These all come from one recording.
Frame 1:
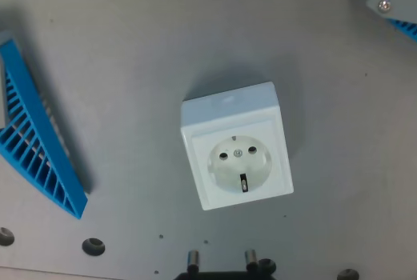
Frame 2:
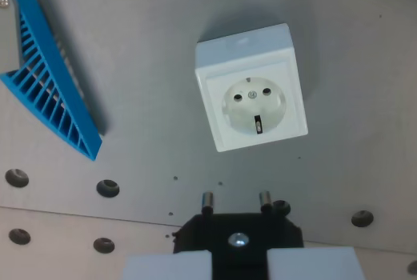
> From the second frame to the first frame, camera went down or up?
up
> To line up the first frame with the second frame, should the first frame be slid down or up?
up
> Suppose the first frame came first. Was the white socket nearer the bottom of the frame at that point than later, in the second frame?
yes
